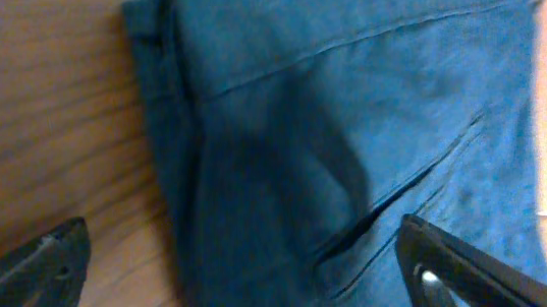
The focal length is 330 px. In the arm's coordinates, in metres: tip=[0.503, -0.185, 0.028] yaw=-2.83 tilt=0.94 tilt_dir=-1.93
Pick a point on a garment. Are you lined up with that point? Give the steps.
Garment: pixel (334, 52)
Where the gripper would land, going straight down: (179, 236)
Offset right in the picture ≈ 0.074 m
Offset up in the picture ≈ 0.090 m
Picture right, in the arm's axes = (cos(yaw), sin(yaw)) = (cos(-2.83), sin(-2.83)) = (-0.952, -0.307)
Picture up, in the arm's axes = (-sin(yaw), cos(yaw)) = (0.307, -0.952)
Move = offset right * picture right + offset up * picture up = 0.074 * (-0.952, -0.307) + 0.090 * (0.307, -0.952) = (-0.043, -0.108) m
Goal = tip + move = (0.503, -0.185) + (-0.043, -0.108) = (0.460, -0.293) m
Length of the move = sqrt((-0.043)^2 + (-0.108)^2) = 0.116 m
Lined up (within 0.02 m)? 0.116 >= 0.02, so no
